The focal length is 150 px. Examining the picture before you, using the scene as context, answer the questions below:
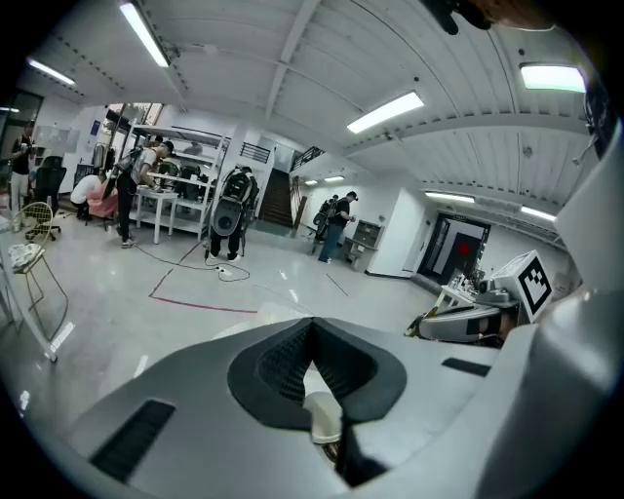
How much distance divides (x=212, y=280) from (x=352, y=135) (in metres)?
3.590

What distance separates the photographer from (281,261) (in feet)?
8.933

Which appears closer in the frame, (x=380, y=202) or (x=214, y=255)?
(x=214, y=255)

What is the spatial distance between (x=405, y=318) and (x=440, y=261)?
4.583 m

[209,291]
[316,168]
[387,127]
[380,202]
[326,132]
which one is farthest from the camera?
[316,168]

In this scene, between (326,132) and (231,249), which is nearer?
(231,249)

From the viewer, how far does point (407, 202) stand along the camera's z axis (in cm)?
333.7

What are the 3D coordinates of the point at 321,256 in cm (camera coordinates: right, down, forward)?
(26.9, 22.4, 354.0)

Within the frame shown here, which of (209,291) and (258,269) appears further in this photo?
(258,269)

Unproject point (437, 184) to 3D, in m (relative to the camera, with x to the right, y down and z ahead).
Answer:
(3.237, -1.608, 2.867)

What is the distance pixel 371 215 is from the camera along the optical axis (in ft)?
12.312

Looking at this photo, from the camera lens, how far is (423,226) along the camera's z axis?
3.987 m

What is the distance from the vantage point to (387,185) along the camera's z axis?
3434 millimetres

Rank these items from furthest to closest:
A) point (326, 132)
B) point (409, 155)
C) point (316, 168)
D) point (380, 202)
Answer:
point (316, 168), point (380, 202), point (326, 132), point (409, 155)

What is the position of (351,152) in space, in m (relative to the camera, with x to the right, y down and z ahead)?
(0.951, -2.199, 2.962)

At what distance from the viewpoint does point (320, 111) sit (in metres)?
2.102

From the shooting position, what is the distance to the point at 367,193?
13.068ft

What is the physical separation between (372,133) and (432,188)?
2218 millimetres

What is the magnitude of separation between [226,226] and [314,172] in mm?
4626

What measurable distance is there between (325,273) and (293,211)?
3.359 m

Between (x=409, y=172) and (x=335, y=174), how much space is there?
2.488 metres

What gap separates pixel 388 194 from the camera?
3.396 m

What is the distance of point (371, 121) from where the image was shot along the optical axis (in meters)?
1.474
